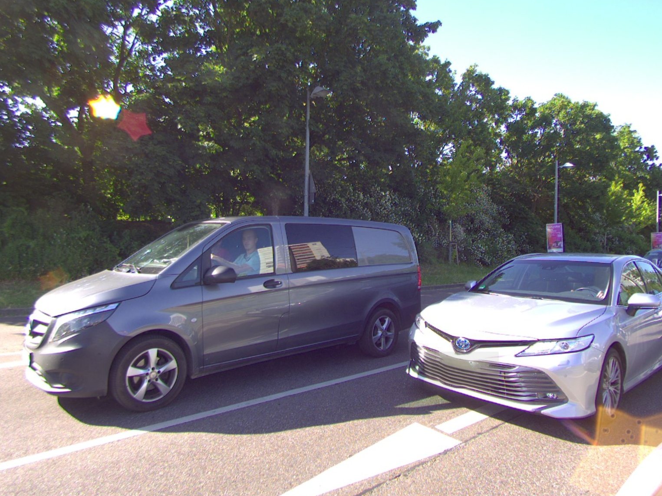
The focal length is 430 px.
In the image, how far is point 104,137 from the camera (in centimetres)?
1161

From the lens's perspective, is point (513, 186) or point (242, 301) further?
point (513, 186)

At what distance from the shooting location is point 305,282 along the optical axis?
503 centimetres

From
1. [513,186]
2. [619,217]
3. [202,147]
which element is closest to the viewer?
[202,147]

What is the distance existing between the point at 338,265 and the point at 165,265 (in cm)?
209

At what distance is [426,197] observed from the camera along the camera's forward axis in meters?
25.6

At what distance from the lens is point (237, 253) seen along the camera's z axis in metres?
5.83

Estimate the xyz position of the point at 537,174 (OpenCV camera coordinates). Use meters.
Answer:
(13.58, -4.68, 28.91)

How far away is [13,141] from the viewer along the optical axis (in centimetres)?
1316

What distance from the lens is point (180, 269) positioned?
13.7 ft

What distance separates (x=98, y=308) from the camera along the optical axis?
366 cm

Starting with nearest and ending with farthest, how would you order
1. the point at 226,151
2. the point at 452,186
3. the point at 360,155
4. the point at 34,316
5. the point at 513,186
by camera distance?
the point at 34,316 → the point at 226,151 → the point at 360,155 → the point at 452,186 → the point at 513,186

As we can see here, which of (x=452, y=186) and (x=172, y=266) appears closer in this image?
(x=172, y=266)

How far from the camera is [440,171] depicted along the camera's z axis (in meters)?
25.6

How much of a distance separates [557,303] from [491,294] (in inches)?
29.6

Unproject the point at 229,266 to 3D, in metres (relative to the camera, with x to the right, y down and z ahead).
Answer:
(-1.14, 0.20, 4.80)

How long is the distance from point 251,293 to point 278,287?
329mm

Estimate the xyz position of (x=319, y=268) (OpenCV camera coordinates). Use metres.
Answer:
(-0.14, 0.24, 5.30)

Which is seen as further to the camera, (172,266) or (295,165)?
(295,165)

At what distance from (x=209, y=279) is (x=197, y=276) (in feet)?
0.47

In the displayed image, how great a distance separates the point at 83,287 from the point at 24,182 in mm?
12916

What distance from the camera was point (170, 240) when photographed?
558 centimetres

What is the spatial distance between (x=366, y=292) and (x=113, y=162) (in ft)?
30.0
